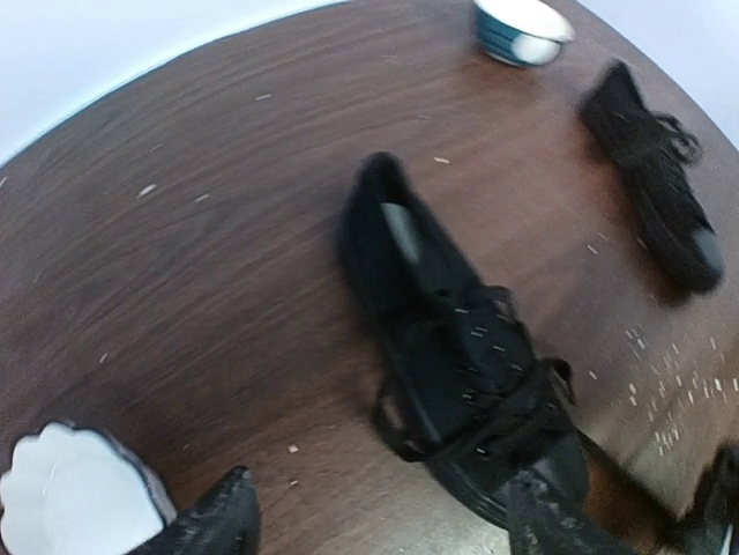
the blue-and-white bowl @ (x=524, y=34) forward separation from fingertips along the tool axis:
33.8cm
the scalloped white bowl @ (x=77, y=494) along-axis offset from the gripper tips:
3.5cm
jaw tips to the black shoe @ (x=480, y=411) forward along the gripper's pointing direction:
9.5cm
wrist cam up-down from the tool axis to the blue-and-white bowl @ (x=524, y=34):
up 19.2cm
the blue-and-white bowl @ (x=524, y=34) lateral offset relative to the gripper:
right 14.4cm
Up/down to aim the gripper at the scalloped white bowl @ (x=77, y=494) (camera frame):
down
